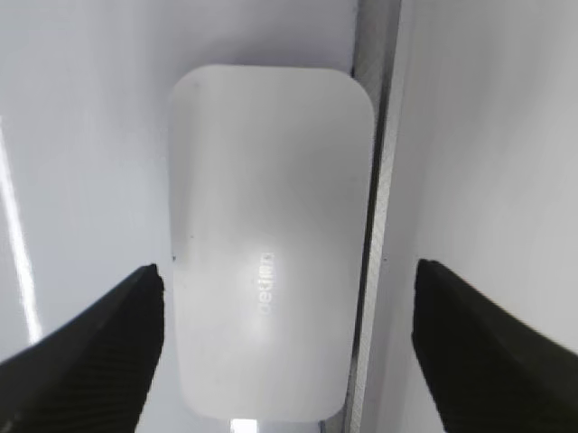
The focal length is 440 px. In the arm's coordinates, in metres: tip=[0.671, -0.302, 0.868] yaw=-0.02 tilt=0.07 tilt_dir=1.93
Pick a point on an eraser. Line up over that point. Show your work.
Eraser: pixel (271, 243)
Going straight down, the gripper lands at: (287, 248)
Error right in the image ~ -0.005 m
Error up in the image ~ 0.002 m
Image right, in the arm's axes = (cos(yaw), sin(yaw)) = (cos(-0.02), sin(-0.02)) = (1.000, -0.020)
Image up, in the arm's axes = (-sin(yaw), cos(yaw)) = (0.020, 1.000)
Move = error right * image right + error up * image up = -0.005 * (1.000, -0.020) + 0.002 * (0.020, 1.000) = (-0.005, 0.002) m
Target = tip + move = (0.671, -0.302) + (-0.005, 0.002) = (0.666, -0.300) m
Length of the move = sqrt((-0.005)**2 + 0.002**2) = 0.005 m
Lined up to begin with (within 0.02 m)? 0.005 < 0.02, so yes
